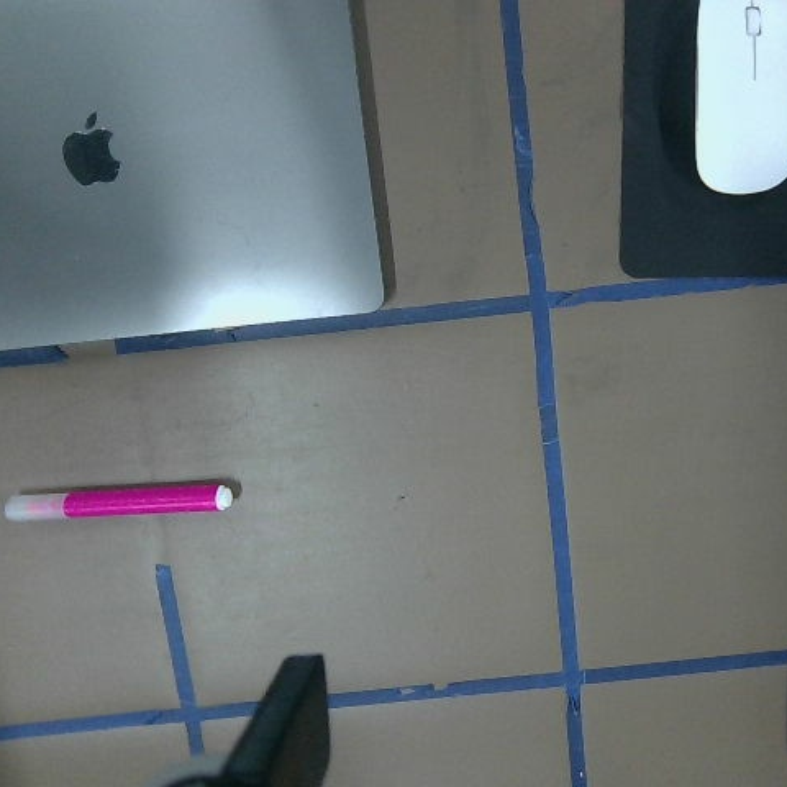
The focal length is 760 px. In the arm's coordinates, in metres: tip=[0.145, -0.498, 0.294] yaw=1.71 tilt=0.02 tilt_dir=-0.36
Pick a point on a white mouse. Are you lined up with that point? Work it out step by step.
White mouse: at (750, 40)
Going straight down, the gripper lands at: (523, 435)
Offset right in the image ≈ 0.124 m
Offset up in the image ≈ 0.216 m
Image right, in the arm's axes = (cos(yaw), sin(yaw)) = (cos(1.71), sin(1.71)) = (-0.139, 0.990)
Image up, in the arm's axes = (-sin(yaw), cos(yaw)) = (-0.990, -0.139)
Move = offset right × image right + offset up × image up = 0.124 × (-0.139, 0.990) + 0.216 × (-0.990, -0.139) = (-0.231, 0.093) m
Target = tip + move = (0.145, -0.498) + (-0.231, 0.093) = (-0.086, -0.405) m
Length of the move = √((-0.231)² + 0.093²) = 0.249 m
Lined up (within 0.02 m)? 0.249 ≥ 0.02, so no
